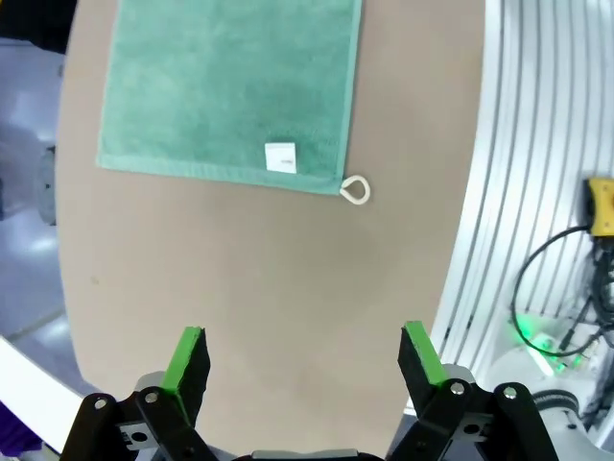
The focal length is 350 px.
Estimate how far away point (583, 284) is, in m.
0.419
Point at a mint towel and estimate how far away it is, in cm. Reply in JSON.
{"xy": [214, 81], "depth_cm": 36.2}
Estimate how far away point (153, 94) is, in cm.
38.5
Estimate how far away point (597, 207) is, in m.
0.352
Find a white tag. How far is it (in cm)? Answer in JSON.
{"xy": [280, 154], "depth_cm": 36.1}
